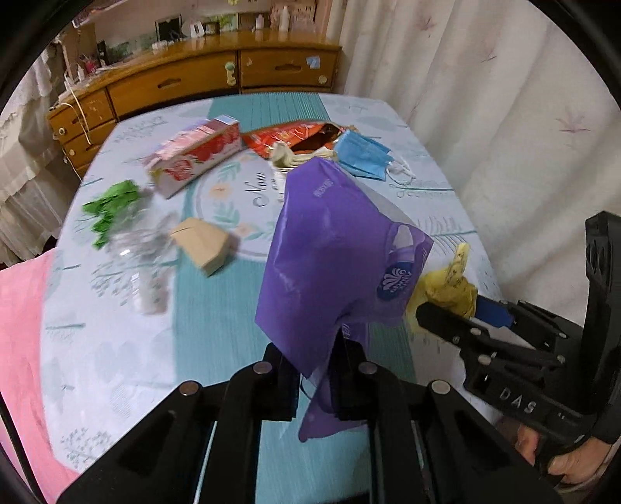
Is point x=107, y=306 nearer than 16 inches to the camera or not? -> yes
How far apart, point to point, are point x=441, y=354 and point x=361, y=150? Roughly is fine. -> 10 inches
How far are point x=107, y=306 and point x=463, y=259 from each other? Roughly is fine. -> 14 inches
Is point x=361, y=150 nearer than 20 inches to the camera or not? -> yes
How far away from the viewer does point x=156, y=263 sit? Roughly is fine. -> 9 inches
